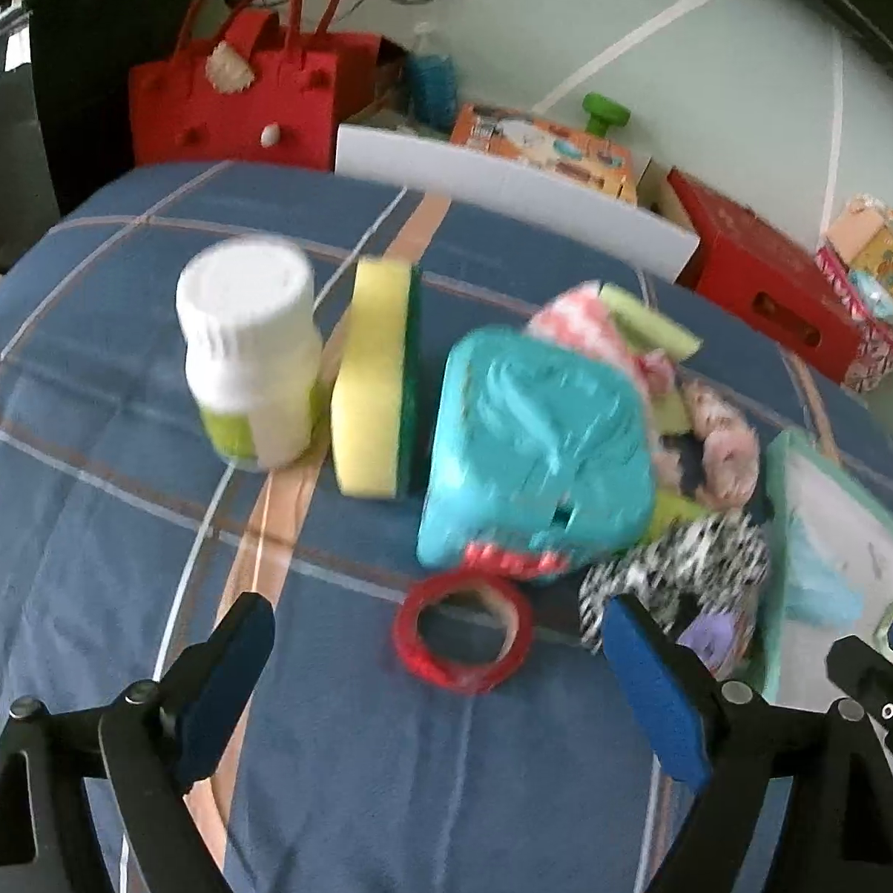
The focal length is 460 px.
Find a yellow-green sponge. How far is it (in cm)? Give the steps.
Position in the image: (374, 382)
Edge pixels: (336, 376), (416, 380)
Size in the image = sqrt((416 - 336)^2 + (380 - 376)^2) = 80 px
Real size: about 3.0 cm
Depth = focal length * real size / size in the image = 460 * 3.0 / 80 = 17.2 cm
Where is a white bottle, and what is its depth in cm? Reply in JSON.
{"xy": [252, 352], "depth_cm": 14.4}
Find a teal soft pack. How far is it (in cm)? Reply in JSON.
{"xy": [534, 441], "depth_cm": 14.4}
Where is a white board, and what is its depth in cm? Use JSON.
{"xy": [512, 189], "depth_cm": 39.3}
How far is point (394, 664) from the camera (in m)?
0.181
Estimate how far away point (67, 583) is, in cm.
16.1
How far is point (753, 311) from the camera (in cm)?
46.3
